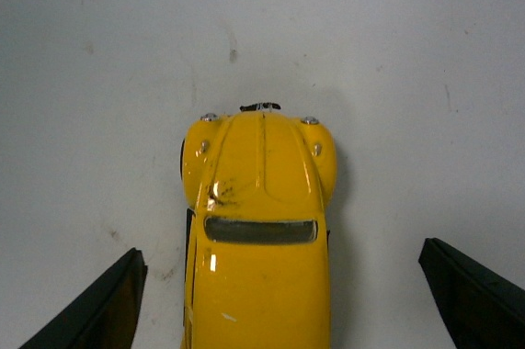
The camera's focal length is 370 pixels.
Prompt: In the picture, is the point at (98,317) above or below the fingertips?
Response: below

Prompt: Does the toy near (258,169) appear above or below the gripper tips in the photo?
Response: above

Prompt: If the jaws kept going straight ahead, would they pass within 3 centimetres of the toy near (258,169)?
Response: yes

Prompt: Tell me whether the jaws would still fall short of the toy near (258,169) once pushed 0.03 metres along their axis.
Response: no

